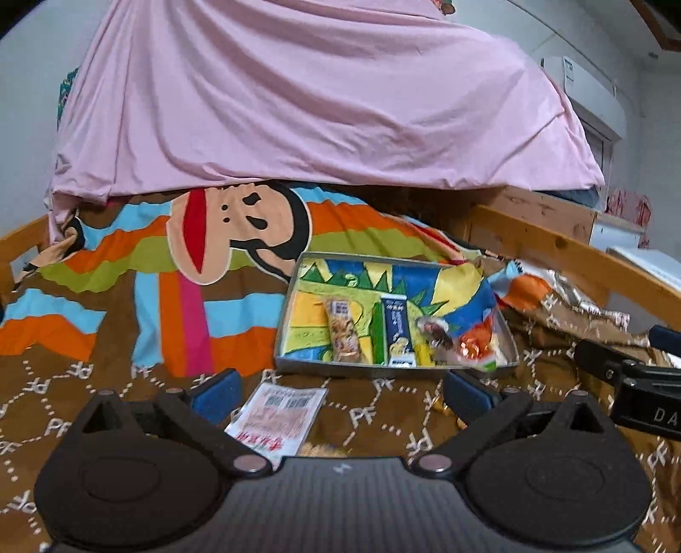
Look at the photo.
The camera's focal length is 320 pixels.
Q1. Distance of the blue snack bar from the lens in m?
A1. Somewhere near 0.485 m.

